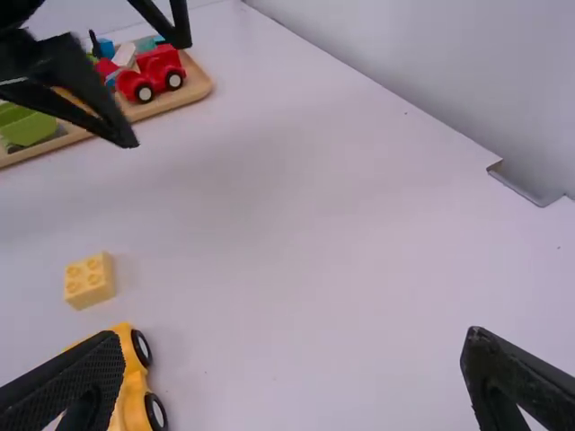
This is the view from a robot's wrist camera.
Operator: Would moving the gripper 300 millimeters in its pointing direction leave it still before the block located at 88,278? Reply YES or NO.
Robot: NO
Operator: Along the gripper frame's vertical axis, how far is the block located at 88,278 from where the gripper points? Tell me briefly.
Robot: It's 93 millimeters down.
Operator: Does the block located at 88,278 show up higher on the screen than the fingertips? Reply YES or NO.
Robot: YES.
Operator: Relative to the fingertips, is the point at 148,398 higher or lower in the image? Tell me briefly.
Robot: The point at 148,398 is lower in the image.
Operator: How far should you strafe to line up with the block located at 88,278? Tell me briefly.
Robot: Estimate: 162 millimeters to the left.
